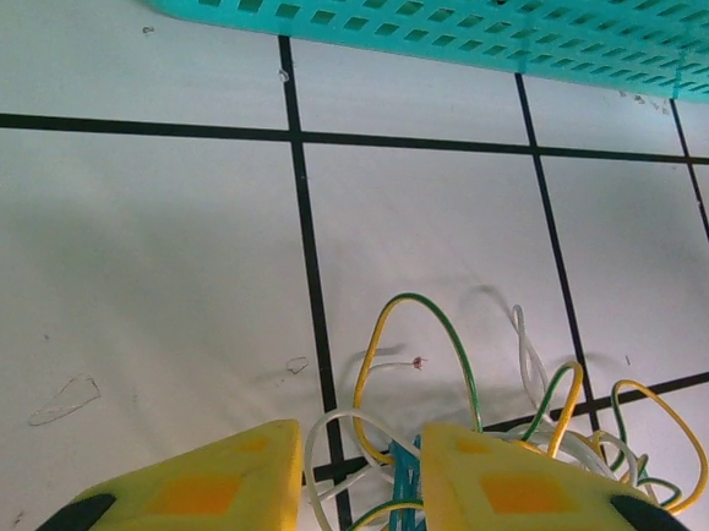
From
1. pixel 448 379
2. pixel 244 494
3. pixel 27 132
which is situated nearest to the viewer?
pixel 244 494

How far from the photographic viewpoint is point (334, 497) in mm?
133

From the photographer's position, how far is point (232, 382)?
0.13m

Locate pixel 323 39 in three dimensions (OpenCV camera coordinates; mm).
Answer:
(-10, -74, 158)

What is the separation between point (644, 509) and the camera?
6.1 cm

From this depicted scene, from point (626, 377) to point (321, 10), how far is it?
171mm

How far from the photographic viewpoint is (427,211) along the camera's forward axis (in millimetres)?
166

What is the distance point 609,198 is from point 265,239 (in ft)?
0.49

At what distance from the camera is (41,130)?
12.3 centimetres

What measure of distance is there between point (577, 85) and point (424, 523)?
0.19m

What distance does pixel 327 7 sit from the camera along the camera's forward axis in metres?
0.14

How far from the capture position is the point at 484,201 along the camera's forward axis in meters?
0.18

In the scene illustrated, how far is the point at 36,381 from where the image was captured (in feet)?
0.36

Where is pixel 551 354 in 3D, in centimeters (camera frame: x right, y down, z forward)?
(7.1, 3.2, 17.4)

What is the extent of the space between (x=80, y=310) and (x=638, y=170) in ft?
0.74

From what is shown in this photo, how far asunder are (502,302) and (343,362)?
6.4cm

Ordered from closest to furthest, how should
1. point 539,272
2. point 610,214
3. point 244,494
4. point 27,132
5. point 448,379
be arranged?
point 244,494, point 27,132, point 448,379, point 539,272, point 610,214

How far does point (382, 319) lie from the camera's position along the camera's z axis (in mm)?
149

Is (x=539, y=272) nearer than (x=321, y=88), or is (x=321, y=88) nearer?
(x=321, y=88)

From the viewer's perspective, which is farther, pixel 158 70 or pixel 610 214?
pixel 610 214

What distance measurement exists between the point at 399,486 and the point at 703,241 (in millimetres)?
193

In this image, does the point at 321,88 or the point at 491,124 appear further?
the point at 491,124

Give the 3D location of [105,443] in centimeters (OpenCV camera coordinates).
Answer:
(-5.9, 4.2, 11.4)
